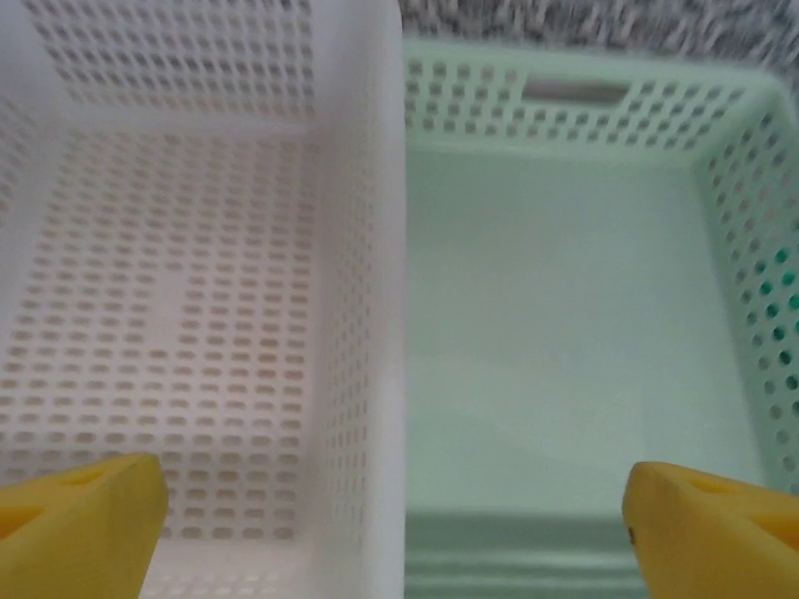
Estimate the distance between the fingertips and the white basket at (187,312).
About 243 millimeters.

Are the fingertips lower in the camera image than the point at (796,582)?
No.

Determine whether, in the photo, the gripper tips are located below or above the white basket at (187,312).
Below.

